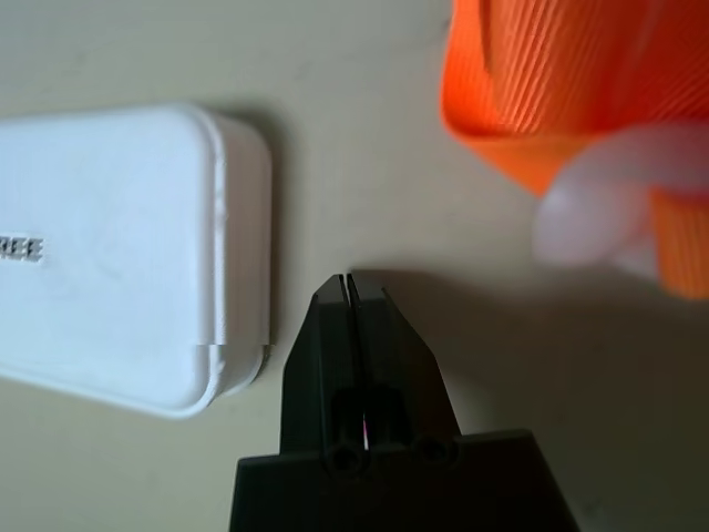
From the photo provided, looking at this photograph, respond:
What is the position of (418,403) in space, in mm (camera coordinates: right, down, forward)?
(12, 25, 78)

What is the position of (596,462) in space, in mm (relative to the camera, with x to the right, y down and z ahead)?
(65, 52, 113)

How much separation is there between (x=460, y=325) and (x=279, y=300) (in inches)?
2.42

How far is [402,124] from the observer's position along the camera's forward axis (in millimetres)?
129

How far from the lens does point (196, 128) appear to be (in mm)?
123

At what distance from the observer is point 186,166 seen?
123 mm

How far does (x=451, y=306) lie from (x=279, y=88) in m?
0.092

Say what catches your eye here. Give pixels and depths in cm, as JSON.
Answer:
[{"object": "case", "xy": [123, 249], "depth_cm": 13.6}]

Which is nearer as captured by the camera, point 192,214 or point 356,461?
point 356,461

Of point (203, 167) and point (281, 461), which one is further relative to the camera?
point (203, 167)

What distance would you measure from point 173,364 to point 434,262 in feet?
0.272

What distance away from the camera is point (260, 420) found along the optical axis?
0.520 feet

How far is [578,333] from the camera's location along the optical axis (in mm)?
113

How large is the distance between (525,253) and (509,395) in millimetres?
40

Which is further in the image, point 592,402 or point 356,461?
point 592,402

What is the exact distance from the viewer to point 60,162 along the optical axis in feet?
0.487

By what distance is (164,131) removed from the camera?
0.127 metres

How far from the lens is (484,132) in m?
0.107
